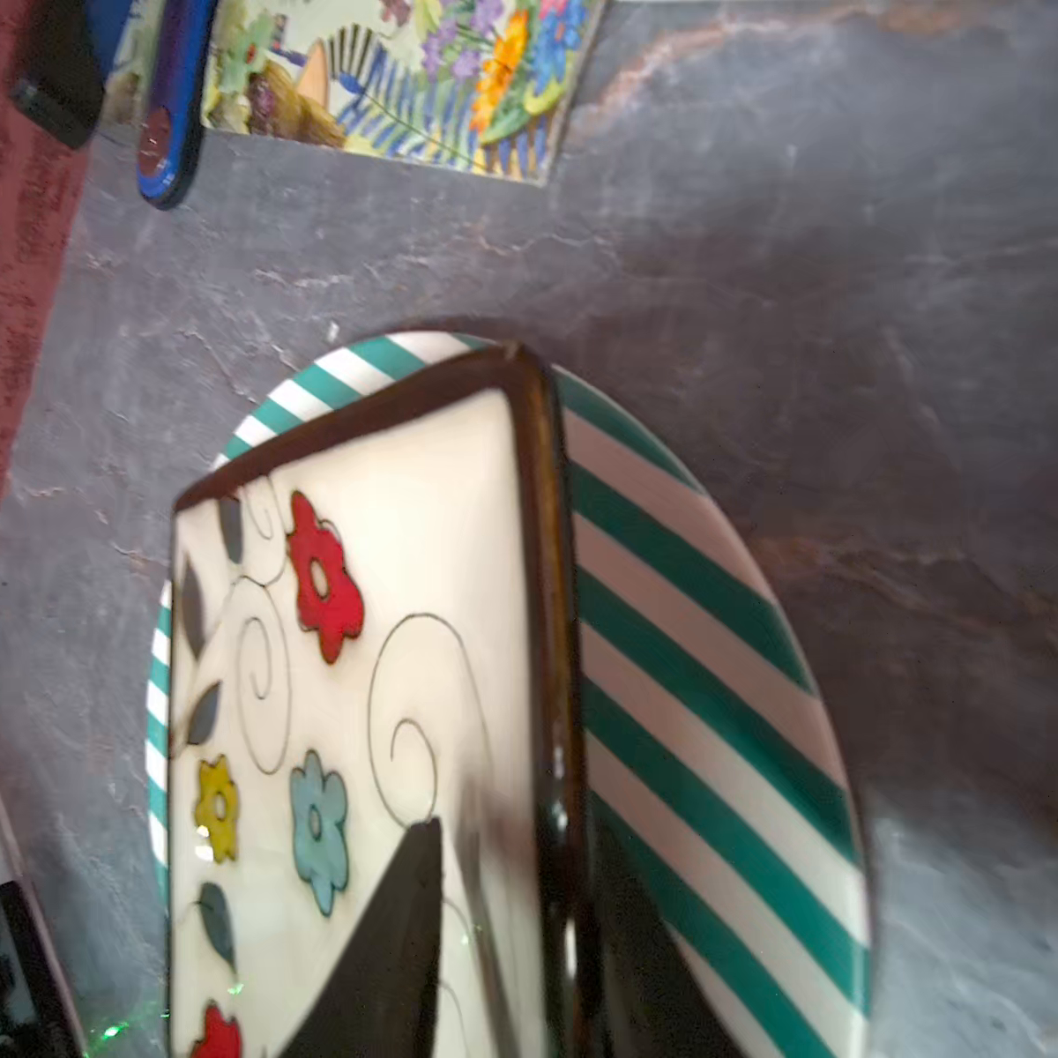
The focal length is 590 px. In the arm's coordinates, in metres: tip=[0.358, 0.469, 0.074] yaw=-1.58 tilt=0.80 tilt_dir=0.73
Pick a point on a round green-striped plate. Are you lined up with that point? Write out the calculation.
Round green-striped plate: pixel (699, 640)
Going straight down, the gripper lands at: (502, 857)
Gap right in the image ≈ 0.018 m
Gap up in the image ≈ 0.030 m
Image right, in the arm's axes = (cos(yaw), sin(yaw)) = (cos(-1.58), sin(-1.58)) = (-0.009, -1.000)
Image up, in the arm's axes = (-sin(yaw), cos(yaw)) = (1.000, -0.009)
Move = gap right × image right + gap up × image up = 0.018 × (-0.009, -1.000) + 0.030 × (1.000, -0.009) = (0.030, -0.018) m
Target = tip + move = (0.358, 0.469) + (0.030, -0.018) = (0.388, 0.451) m
Distance to move = √(0.030² + (-0.018)²) = 0.035 m
Lined up (within 0.02 m)? 0.035 ≥ 0.02, so no
